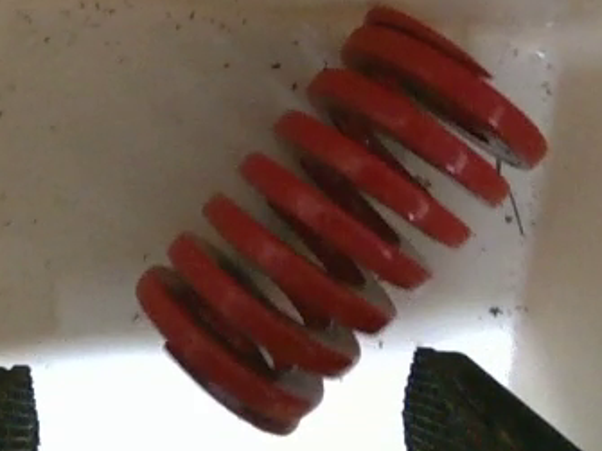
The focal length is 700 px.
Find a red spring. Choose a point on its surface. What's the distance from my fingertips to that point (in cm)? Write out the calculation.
Where the fingertips would meet: at (209, 392), depth ≈ 9.6 cm
Red spring: at (410, 87), depth ≈ 9.3 cm
Forward = object depth − fingertip depth = 9.3 − 9.6 = -0.3 cm
Right of the fingertips ≈ 2.7 cm
Down from the fingertips ≈ -4.2 cm
Straight-line distance = √(forward² + right² + down²) = √((-0.3)² + 2.7² + (-4.2)²) = 5.0 cm
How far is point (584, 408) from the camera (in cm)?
10.7
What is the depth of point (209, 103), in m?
0.11
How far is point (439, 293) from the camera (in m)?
0.12
